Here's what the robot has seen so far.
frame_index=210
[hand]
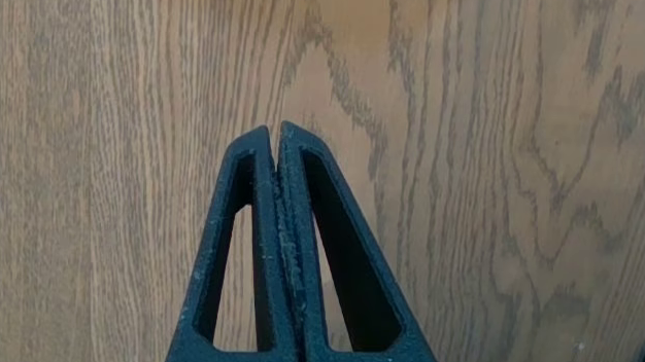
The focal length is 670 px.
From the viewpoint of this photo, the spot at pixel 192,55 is 42.6 cm away.
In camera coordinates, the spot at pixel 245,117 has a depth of 44.7 cm.
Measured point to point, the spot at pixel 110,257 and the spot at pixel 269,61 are 18.8 cm apart.
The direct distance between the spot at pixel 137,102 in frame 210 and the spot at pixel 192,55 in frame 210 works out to 4.9 cm.
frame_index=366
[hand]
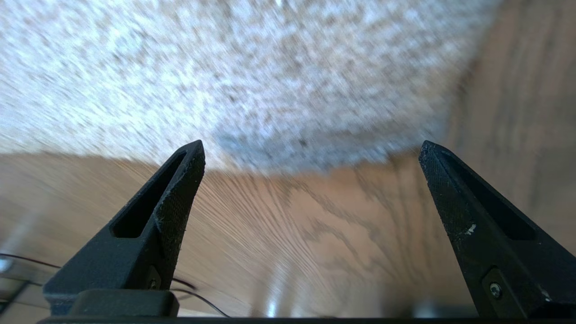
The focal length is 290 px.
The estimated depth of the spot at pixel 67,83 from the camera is 14.8 cm.
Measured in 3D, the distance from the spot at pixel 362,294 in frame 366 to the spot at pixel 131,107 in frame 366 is 45.9 cm.
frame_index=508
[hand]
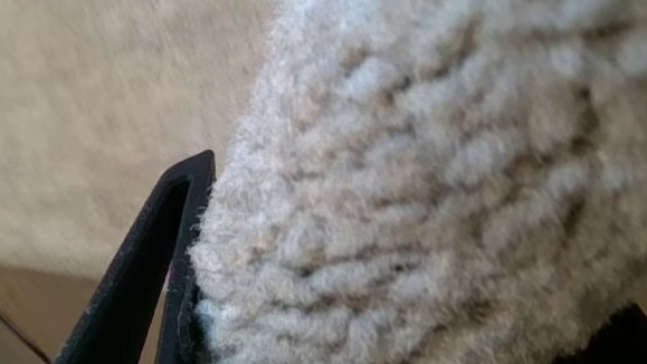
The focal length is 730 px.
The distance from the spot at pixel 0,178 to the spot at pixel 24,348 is 30.3 cm.
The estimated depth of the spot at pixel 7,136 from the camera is 61.2 cm.
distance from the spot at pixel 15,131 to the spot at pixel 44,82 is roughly 8.5 cm
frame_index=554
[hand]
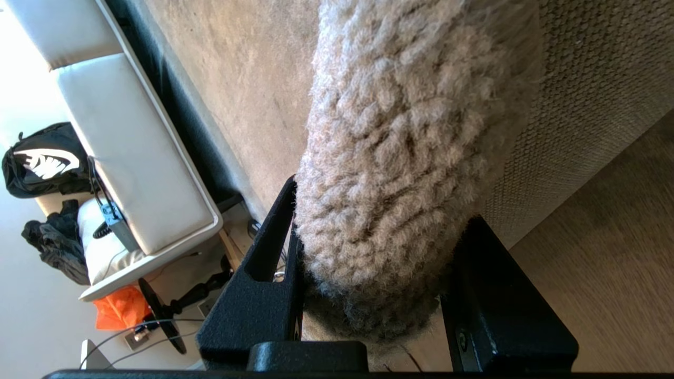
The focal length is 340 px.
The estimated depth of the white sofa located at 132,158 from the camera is 128.2 cm.
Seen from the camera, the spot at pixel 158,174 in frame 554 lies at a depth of 131.8 cm.
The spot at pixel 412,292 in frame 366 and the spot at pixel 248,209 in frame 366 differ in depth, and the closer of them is the spot at pixel 248,209 in frame 366.
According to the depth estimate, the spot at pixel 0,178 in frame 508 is 66.0 cm from the camera.
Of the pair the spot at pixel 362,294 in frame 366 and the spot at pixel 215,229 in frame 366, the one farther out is the spot at pixel 362,294 in frame 366.
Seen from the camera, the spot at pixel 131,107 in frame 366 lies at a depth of 15.6 cm.
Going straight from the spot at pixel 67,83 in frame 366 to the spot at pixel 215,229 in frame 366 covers 22.0 cm.
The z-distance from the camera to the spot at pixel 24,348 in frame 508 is 86.7 cm.
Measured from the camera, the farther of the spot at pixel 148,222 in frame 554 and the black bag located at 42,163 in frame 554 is the black bag located at 42,163 in frame 554.
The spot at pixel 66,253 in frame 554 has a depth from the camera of 148.3 cm.
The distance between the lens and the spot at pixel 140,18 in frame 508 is 44.5 cm.
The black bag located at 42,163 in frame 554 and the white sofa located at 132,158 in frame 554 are 63.5 cm apart.
